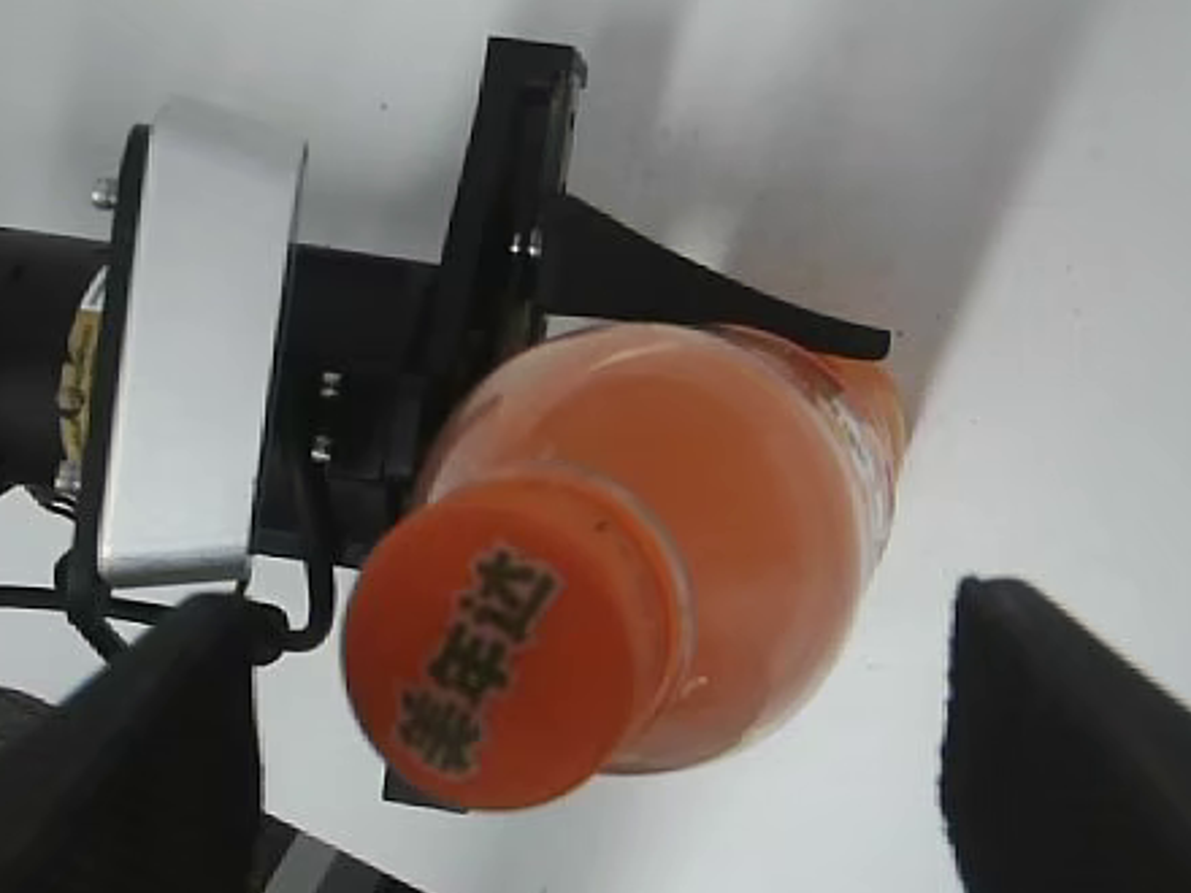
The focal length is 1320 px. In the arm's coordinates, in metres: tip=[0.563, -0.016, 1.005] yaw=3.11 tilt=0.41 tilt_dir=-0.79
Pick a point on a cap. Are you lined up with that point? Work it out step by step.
Cap: at (518, 642)
Where the gripper would land: (605, 688)
Gap right in the picture ≈ -0.007 m
Gap up in the picture ≈ 0.005 m
Picture right, in the arm's axes = (cos(yaw), sin(yaw)) = (cos(3.11), sin(3.11)) = (-1.000, 0.032)
Picture up, in the arm's axes = (-sin(yaw), cos(yaw)) = (-0.032, -1.000)
Move = gap right * picture right + gap up * picture up = -0.007 * (-1.000, 0.032) + 0.005 * (-0.032, -1.000) = (0.007, -0.005) m
New position = tip + move = (0.563, -0.016) + (0.007, -0.005) = (0.570, -0.021) m
Distance to move = sqrt(0.007^2 + (-0.005)^2) = 0.009 m
Lined up (within 0.02 m)? 0.009 < 0.02, so yes
